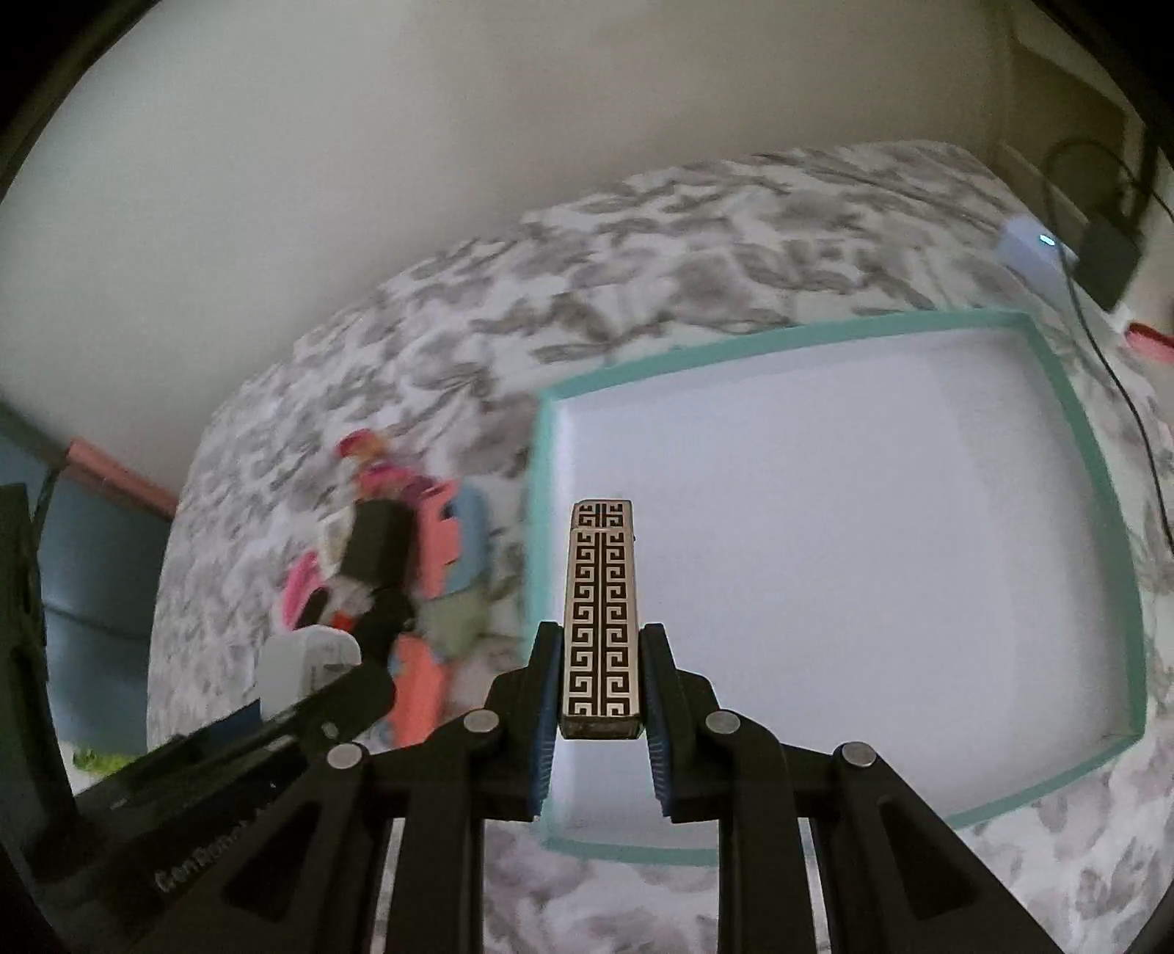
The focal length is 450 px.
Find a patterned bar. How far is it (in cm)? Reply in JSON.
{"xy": [600, 617], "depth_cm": 11.2}
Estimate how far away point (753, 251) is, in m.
0.247
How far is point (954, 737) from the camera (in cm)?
12.9
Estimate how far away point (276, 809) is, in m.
0.049
